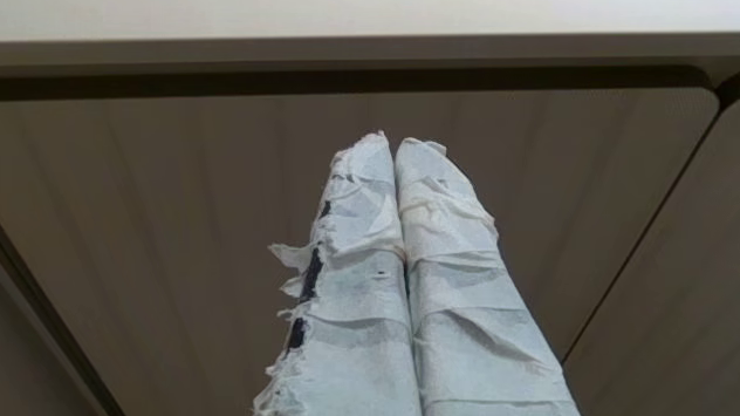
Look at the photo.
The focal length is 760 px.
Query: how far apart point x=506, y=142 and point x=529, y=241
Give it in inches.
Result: roughly 4.5 inches
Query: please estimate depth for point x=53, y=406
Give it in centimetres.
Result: roughly 70.0 centimetres
